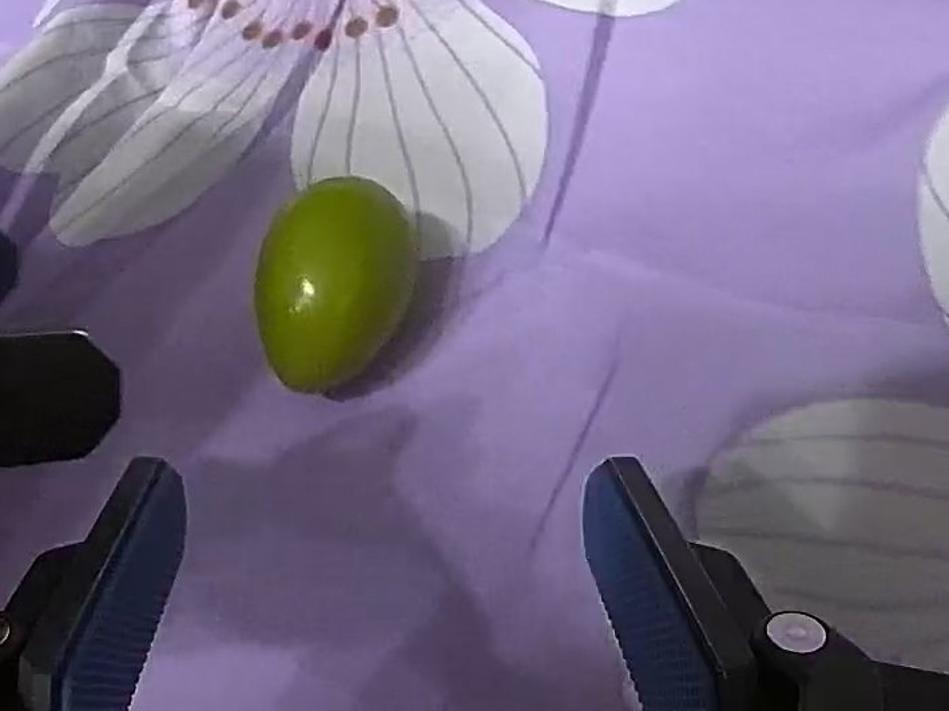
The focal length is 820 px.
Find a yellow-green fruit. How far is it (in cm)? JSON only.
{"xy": [338, 250], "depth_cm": 16.2}
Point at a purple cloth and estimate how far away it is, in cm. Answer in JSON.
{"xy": [806, 3], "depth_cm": 18.0}
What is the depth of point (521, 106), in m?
0.21
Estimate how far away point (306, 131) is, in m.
0.22
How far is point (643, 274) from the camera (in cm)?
17.7
